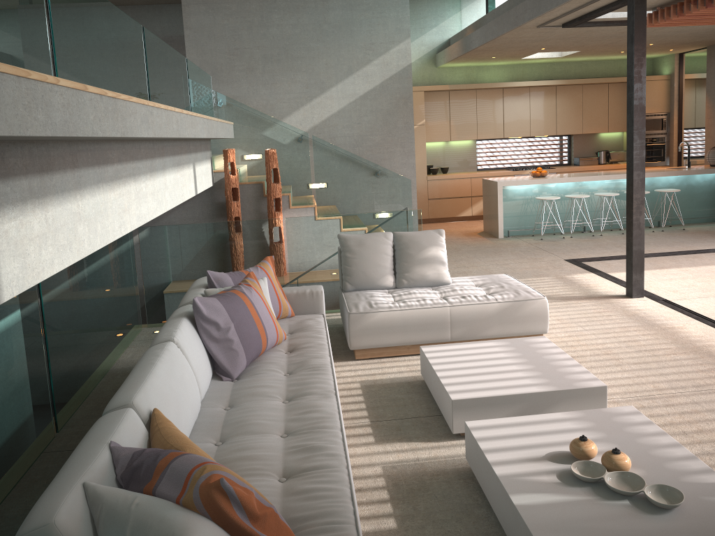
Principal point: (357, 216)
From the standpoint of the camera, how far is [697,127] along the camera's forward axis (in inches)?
481

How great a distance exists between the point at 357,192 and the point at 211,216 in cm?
190

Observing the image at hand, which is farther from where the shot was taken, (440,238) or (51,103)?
(440,238)

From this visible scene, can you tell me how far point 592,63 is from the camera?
12262 mm

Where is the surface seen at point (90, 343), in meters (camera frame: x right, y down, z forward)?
(-1.94, 0.93, 4.48)

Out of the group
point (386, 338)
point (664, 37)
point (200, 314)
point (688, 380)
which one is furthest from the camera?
point (664, 37)

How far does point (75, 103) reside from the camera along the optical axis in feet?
7.25

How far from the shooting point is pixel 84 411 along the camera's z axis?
13.5 ft

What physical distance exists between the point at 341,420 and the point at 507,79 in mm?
10374

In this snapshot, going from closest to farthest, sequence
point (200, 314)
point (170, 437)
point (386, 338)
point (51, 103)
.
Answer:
point (51, 103) → point (170, 437) → point (200, 314) → point (386, 338)

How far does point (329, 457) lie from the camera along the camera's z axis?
257 cm

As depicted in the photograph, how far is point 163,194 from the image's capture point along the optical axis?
191 inches

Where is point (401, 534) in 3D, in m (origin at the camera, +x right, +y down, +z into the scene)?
(0.19, 1.38, 2.68)

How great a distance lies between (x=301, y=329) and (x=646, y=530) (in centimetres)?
255

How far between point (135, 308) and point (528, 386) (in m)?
3.74

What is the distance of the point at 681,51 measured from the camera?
11.3 m

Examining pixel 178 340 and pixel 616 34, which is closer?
pixel 178 340

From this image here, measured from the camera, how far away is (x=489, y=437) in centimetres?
298

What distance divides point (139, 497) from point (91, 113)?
1412 mm

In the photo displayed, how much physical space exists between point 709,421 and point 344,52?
705cm

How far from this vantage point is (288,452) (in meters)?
2.63

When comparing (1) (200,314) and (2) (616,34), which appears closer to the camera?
(1) (200,314)

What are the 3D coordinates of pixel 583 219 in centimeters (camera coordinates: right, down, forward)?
(357, 5, 975)
